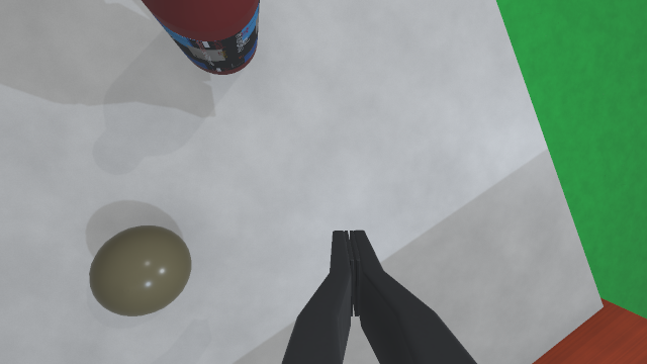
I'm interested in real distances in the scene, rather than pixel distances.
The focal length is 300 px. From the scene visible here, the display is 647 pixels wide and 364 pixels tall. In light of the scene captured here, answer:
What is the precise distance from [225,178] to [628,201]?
206.5 cm

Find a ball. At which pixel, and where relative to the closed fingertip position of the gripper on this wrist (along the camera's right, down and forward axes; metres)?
[140, 270], offset (-0.133, 0.031, 0.087)

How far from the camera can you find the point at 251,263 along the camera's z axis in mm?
282

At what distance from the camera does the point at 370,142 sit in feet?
0.956

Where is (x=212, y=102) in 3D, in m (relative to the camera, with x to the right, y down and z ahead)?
(-0.094, -0.068, 0.253)

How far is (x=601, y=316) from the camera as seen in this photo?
15.50 inches

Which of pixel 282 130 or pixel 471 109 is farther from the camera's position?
pixel 471 109

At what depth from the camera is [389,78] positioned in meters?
0.286

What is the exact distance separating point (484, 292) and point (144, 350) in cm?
36.4

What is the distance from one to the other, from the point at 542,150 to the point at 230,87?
0.344 meters

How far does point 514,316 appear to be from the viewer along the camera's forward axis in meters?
0.368

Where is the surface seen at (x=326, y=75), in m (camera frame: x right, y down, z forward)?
(0.002, -0.098, 0.272)

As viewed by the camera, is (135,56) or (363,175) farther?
(363,175)

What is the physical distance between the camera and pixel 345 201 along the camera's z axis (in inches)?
11.59

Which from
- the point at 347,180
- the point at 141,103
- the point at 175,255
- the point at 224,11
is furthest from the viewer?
the point at 347,180

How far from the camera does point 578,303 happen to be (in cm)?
39.1

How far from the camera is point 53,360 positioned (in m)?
0.254

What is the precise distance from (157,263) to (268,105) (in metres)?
0.153
